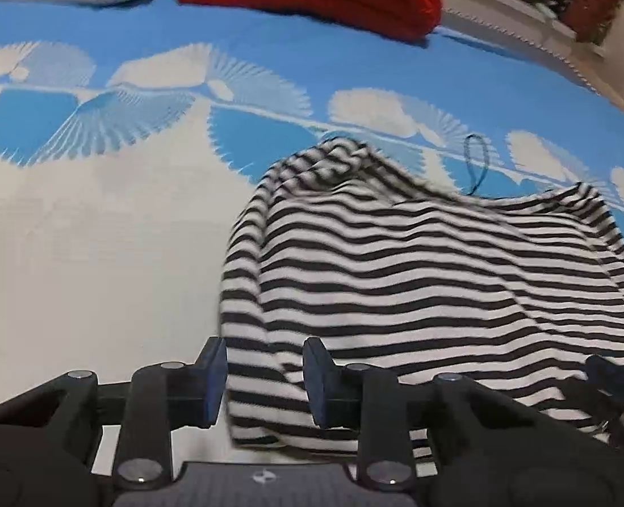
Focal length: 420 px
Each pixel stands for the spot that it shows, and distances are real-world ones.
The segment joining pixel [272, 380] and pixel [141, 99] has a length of fifteen inches.
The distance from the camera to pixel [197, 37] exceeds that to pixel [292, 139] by six inches.
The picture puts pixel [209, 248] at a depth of thirteen inches.
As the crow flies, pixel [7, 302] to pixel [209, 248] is seven inches.
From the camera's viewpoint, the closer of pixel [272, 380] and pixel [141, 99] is pixel [272, 380].
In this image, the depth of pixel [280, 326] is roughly eleven inches.
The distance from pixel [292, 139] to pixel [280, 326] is eleven inches.
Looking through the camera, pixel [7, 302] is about ten inches away.
